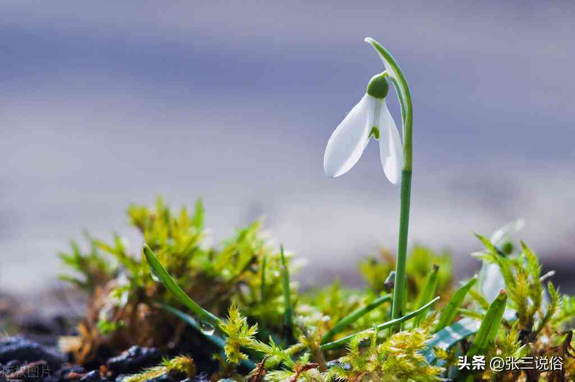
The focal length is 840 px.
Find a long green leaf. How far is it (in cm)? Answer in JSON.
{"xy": [378, 328], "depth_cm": 19.7}
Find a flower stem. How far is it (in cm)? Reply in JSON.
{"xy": [406, 175], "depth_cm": 19.3}
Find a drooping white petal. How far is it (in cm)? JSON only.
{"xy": [349, 139], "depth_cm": 19.9}
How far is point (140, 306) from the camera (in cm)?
26.4
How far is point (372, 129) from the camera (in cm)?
19.9
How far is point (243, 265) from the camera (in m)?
0.26
